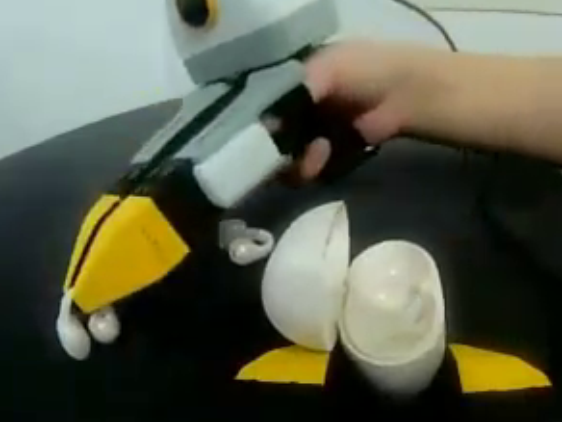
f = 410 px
the spot at pixel column 126, row 116 distance from viewpoint (inches)	25.1
the spot at pixel column 306, row 39 camera range (inches)	6.6
lens-to-white earphone at column 76, row 328 distance (inches)	5.4
estimated depth of the open white charging case at column 357, row 303 (inches)	3.9
camera depth of the spot at pixel column 493, row 326 (inches)	5.1
the spot at pixel column 210, row 224 depth (from camera) (inches)	6.0
estimated depth of the spot at pixel column 243, row 72 (inches)	7.2
